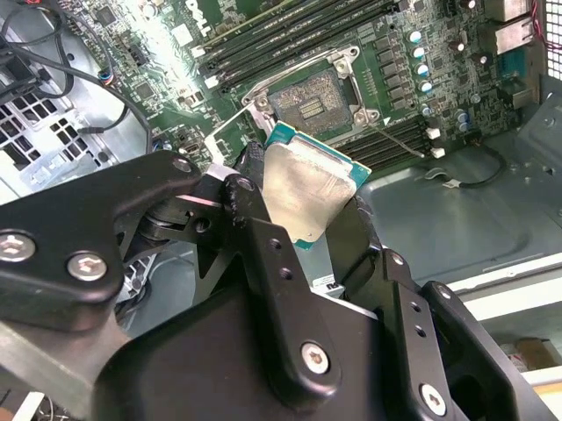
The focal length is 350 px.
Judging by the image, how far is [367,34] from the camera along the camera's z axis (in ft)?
0.861

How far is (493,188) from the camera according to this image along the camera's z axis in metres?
0.265

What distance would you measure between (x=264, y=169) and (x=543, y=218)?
0.198 meters

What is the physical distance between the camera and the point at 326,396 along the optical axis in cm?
6.0

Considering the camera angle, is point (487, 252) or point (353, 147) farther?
point (353, 147)

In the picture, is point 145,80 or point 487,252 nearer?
point 487,252

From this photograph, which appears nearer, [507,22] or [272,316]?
[272,316]

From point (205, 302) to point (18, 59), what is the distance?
262 millimetres

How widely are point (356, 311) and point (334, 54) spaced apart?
9.18 inches

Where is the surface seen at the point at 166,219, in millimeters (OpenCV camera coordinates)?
(-33, 3, 102)

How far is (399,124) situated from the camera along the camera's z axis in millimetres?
302

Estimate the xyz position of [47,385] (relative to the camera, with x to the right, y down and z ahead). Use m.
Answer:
(-0.036, 0.028, 0.054)

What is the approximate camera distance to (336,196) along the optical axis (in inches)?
5.71

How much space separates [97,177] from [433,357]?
0.089 m

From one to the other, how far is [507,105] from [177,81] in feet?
0.906

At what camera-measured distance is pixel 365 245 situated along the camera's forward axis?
125 mm

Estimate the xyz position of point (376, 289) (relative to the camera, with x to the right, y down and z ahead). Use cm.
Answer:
(3.0, 2.5, 10.7)

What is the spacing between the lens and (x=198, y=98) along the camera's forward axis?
293mm

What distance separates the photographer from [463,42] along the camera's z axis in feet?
0.856

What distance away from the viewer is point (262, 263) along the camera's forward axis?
0.079 m

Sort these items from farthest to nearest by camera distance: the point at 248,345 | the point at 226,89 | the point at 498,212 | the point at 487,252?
the point at 226,89 → the point at 498,212 → the point at 487,252 → the point at 248,345

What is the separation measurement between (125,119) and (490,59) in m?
0.313

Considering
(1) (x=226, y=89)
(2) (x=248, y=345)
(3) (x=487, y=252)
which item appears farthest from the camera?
(1) (x=226, y=89)
